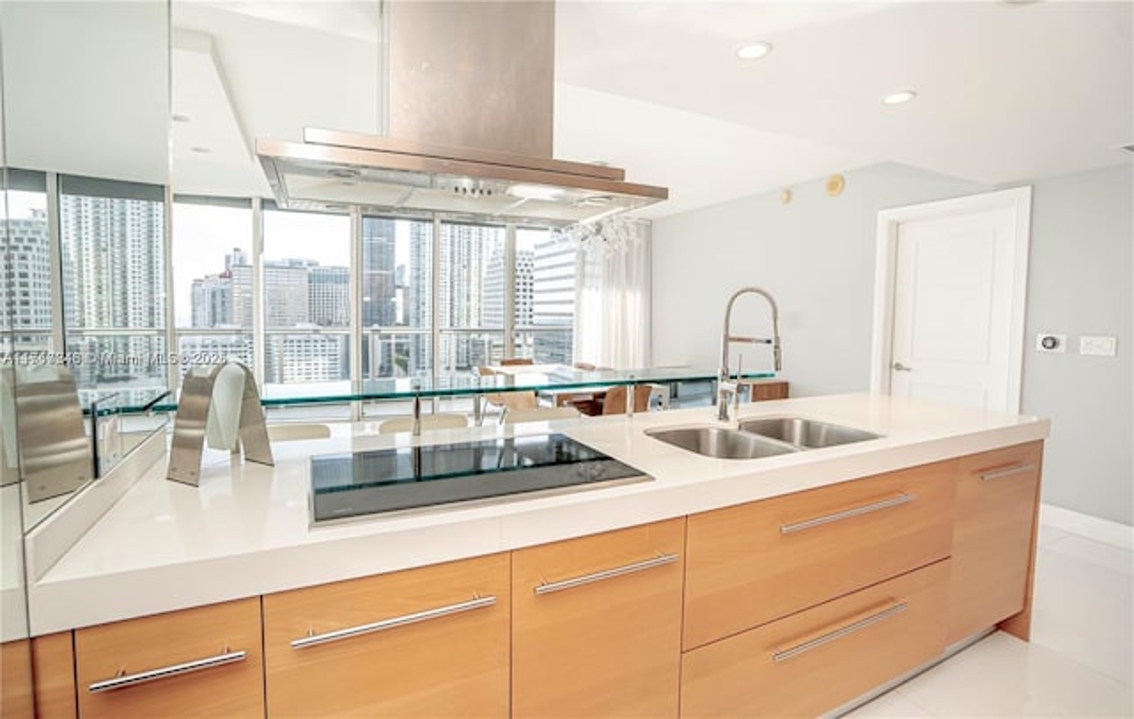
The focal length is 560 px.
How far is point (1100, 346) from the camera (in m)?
3.19
